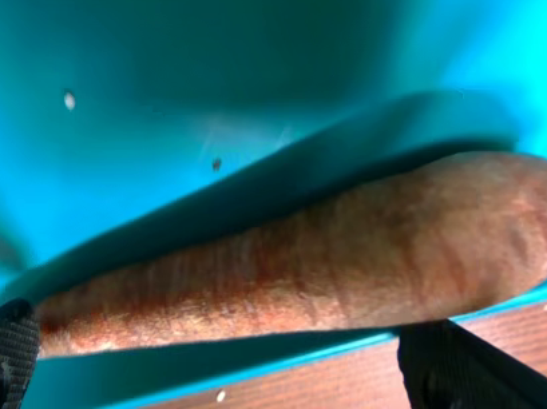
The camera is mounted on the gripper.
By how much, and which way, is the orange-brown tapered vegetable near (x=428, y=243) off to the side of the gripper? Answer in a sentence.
I'd say 3.4 cm right.
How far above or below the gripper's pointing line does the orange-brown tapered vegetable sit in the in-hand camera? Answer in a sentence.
You need 3.2 cm up.
